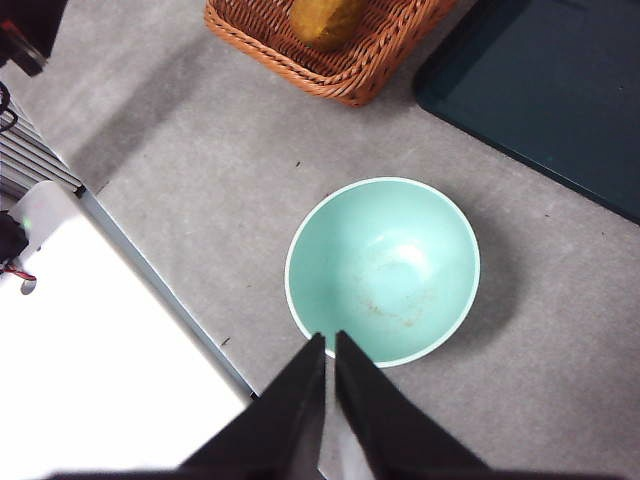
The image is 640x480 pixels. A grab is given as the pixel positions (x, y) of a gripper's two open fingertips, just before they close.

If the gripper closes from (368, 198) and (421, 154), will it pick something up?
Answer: No

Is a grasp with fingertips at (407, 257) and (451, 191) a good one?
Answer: Yes

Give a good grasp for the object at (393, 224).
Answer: [[412, 257], [474, 214]]

